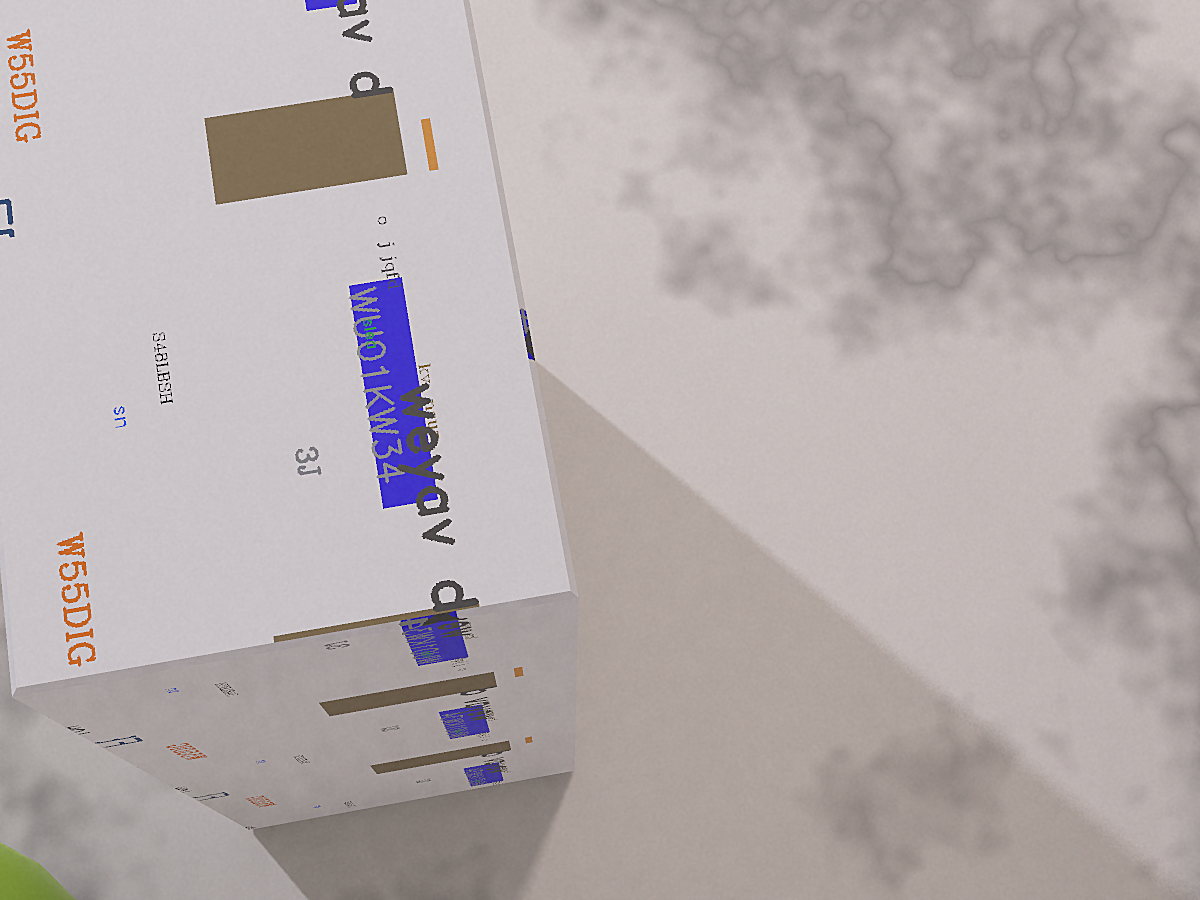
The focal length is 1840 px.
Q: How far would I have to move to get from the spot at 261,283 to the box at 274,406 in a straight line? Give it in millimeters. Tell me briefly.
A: Around 16 mm, point to point.
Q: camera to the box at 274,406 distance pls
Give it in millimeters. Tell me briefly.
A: 216 mm or so.
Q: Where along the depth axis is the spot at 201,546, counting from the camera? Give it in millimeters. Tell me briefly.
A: Roughly 211 mm from the viewpoint.
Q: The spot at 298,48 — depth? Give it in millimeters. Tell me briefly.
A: 229 mm.
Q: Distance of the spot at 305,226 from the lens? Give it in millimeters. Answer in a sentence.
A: It's about 222 mm away.
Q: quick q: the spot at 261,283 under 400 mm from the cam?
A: Yep.
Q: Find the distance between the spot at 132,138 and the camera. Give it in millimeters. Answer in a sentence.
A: The spot at 132,138 sits about 225 mm away.
